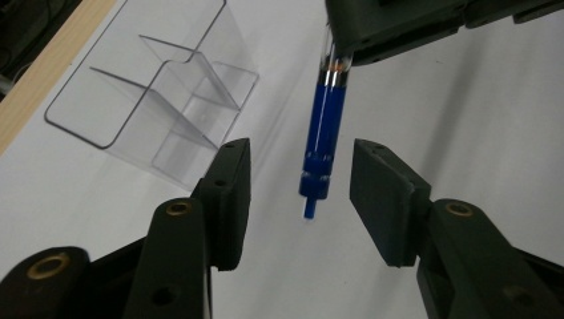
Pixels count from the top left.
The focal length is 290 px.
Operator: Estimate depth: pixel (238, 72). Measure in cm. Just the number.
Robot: 24.1
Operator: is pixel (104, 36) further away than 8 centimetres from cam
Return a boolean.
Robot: True
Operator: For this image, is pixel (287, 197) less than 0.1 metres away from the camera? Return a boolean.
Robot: False
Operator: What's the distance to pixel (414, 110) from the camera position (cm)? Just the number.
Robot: 23.3
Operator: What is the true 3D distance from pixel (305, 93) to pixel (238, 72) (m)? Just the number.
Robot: 0.061
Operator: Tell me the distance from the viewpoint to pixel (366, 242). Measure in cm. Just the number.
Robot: 20.8
